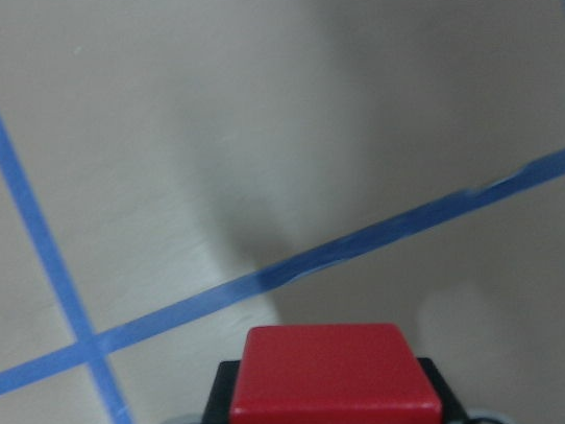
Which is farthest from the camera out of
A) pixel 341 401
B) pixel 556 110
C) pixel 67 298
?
pixel 67 298

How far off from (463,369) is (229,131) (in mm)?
140

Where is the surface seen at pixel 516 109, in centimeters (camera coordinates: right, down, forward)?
(9.2, -4.1, 19.0)

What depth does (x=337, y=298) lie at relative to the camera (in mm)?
204

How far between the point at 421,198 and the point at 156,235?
0.112 metres

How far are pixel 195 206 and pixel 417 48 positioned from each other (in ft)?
0.361

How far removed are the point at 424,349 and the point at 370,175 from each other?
7.7 centimetres

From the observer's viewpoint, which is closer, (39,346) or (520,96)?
(520,96)

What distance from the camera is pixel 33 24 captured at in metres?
0.201

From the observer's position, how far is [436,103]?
0.630ft

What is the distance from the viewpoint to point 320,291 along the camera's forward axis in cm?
20.4

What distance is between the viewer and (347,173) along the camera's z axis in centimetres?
19.8

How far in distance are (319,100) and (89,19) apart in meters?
0.101

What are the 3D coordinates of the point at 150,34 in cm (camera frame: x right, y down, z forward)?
(-5.4, -7.2, 19.8)

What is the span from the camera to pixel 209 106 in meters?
0.199

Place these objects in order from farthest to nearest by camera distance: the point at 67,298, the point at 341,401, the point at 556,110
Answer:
the point at 67,298 > the point at 556,110 > the point at 341,401

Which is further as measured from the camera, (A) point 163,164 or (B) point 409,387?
(A) point 163,164

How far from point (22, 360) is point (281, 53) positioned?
177 millimetres

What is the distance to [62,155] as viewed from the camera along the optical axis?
0.678ft

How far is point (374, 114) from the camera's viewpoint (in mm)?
194

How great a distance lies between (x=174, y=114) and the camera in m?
0.201

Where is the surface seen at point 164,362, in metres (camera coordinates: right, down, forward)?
(-0.052, 0.066, 0.213)

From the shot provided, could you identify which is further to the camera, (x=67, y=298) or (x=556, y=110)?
(x=67, y=298)
